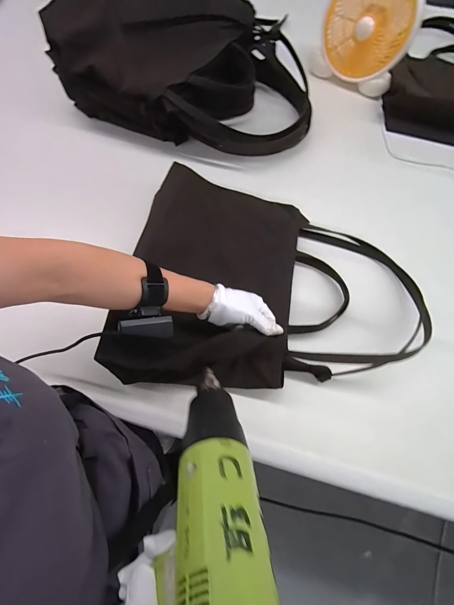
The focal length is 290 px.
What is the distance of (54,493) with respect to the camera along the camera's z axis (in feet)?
0.67

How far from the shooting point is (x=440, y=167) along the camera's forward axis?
2.217ft

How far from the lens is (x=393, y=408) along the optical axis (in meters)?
0.47

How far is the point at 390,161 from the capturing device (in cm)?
67.6

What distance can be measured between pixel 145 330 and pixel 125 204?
1.843 feet

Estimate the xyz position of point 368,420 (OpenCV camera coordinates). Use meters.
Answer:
(0.229, 0.190, 0.459)

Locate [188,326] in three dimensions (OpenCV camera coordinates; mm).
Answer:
(-63, 40, 464)

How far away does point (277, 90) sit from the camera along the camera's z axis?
721 mm

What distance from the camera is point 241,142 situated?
24.47 inches

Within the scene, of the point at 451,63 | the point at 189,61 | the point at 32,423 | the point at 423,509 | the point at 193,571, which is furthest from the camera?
the point at 451,63

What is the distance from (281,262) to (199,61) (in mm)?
459

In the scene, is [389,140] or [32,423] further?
[389,140]

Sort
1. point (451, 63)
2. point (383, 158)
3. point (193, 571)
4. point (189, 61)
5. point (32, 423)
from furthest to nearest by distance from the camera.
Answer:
point (451, 63)
point (383, 158)
point (189, 61)
point (32, 423)
point (193, 571)

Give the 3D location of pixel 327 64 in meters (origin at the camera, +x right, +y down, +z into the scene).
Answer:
(0.262, -0.622, 0.745)

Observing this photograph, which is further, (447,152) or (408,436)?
(447,152)

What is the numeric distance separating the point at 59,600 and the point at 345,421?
0.41 m

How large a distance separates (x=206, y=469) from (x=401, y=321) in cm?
45.3

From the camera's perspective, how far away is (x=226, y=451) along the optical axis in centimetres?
25.5

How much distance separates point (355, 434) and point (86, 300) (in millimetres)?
441

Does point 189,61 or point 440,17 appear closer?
point 189,61

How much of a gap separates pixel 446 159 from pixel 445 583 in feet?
5.14

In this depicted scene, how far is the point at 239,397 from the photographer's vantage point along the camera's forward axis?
0.47 meters

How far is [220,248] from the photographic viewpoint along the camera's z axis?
0.53 m
